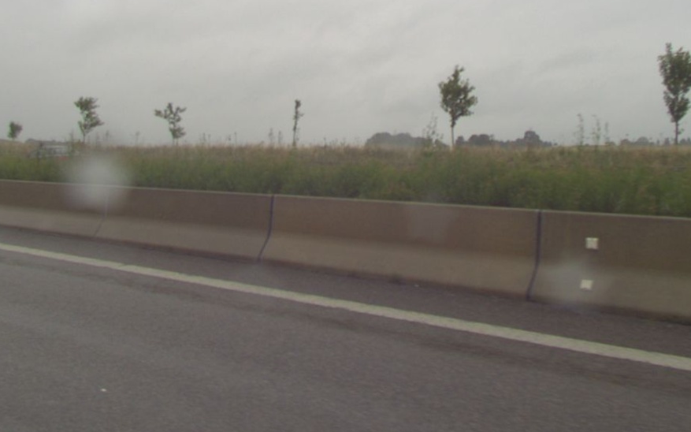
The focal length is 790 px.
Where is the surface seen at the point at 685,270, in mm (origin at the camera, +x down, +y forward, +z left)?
(408, 6491, -2733)

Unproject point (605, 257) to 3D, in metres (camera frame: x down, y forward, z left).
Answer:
(0.33, 6.89, -2.23)

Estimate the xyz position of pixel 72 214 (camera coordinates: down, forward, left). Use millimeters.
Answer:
(-29, 12313, 4303)

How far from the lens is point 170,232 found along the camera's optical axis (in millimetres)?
10661

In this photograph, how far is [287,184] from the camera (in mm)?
10465

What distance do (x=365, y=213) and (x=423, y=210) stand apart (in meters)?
0.80

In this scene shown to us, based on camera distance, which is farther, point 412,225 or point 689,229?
point 412,225

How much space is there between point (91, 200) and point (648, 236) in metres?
8.30

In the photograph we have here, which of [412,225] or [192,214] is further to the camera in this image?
[192,214]

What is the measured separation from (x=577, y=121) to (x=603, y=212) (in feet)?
2.87

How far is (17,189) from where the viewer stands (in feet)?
44.2

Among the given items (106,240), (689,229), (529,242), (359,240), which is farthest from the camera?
(106,240)

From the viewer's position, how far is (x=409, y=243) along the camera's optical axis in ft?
26.9

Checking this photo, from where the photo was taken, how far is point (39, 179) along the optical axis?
1358 cm

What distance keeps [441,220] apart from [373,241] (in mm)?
907

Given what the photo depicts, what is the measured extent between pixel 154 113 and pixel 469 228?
141 ft

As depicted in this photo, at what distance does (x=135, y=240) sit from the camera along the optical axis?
10.9 meters

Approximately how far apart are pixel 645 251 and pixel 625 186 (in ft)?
3.43

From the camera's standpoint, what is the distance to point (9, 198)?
13.6 metres

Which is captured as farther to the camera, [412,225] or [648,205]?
[412,225]

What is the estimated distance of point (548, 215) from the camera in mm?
7248

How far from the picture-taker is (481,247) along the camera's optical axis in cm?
769

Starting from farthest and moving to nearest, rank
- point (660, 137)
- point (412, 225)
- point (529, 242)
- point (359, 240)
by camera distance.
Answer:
point (660, 137) > point (359, 240) > point (412, 225) > point (529, 242)
